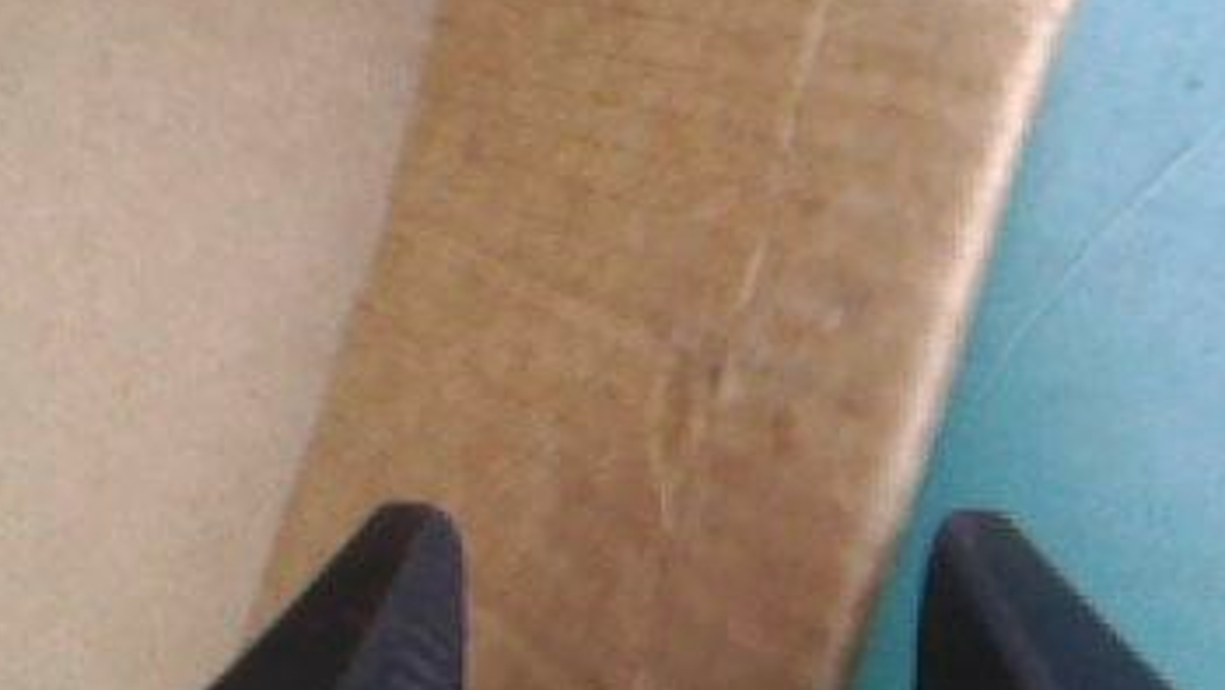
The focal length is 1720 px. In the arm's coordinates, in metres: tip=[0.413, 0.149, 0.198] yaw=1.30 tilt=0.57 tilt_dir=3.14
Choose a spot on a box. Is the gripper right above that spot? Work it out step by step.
Box: pixel (271, 5)
Spot straight below the gripper: (812, 571)
Error right in the picture ~ -0.079 m
Error up in the picture ~ 0.080 m
Picture right, in the arm's axes = (cos(yaw), sin(yaw)) = (cos(1.30), sin(1.30)) = (0.267, 0.964)
Picture up, in the arm's axes = (-sin(yaw), cos(yaw)) = (-0.964, 0.267)
Move = error right * picture right + error up * picture up = -0.079 * (0.267, 0.964) + 0.080 * (-0.964, 0.267) = (-0.098, -0.055) m
Target = tip + move = (0.413, 0.149) + (-0.098, -0.055) = (0.315, 0.094) m
Distance to move = sqrt((-0.098)**2 + (-0.055)**2) = 0.112 m
Lined up (within 0.02 m)? 0.112 >= 0.02, so no
